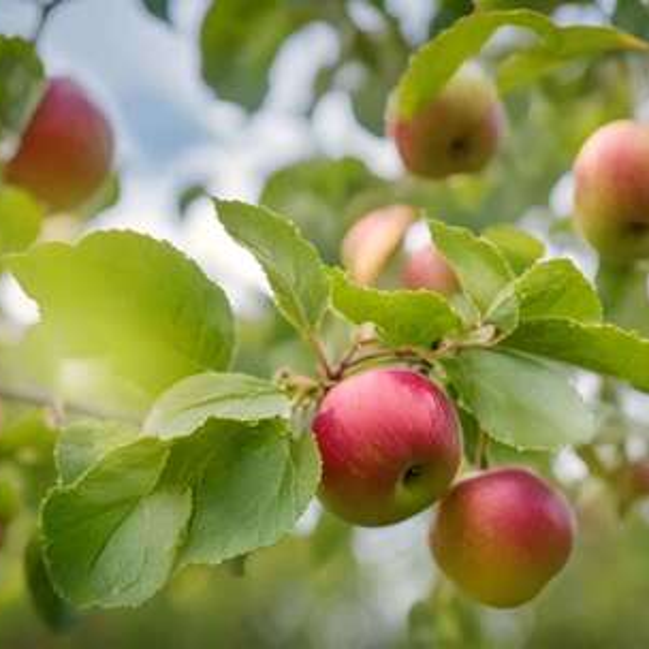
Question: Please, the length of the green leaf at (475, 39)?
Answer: Around 11.0 centimeters

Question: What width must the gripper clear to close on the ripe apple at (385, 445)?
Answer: Around 6.0 centimeters

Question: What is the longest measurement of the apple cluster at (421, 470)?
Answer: Around 11.0 centimeters

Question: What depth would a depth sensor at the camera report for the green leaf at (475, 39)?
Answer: Around 76.0 centimeters

